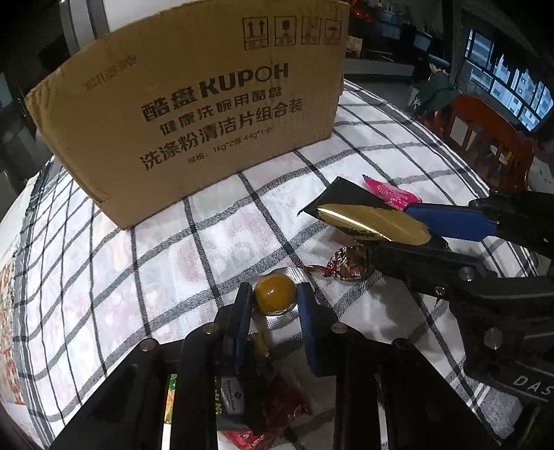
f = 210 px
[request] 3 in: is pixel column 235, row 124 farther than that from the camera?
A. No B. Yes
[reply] B
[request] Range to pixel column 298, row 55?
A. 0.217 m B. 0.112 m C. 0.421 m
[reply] B
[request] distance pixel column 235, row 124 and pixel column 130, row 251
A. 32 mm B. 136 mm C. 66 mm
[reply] B
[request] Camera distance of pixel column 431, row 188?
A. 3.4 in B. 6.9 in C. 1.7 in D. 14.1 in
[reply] B
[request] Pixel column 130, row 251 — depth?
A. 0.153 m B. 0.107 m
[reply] A
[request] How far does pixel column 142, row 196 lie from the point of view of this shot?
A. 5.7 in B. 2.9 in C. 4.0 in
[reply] A
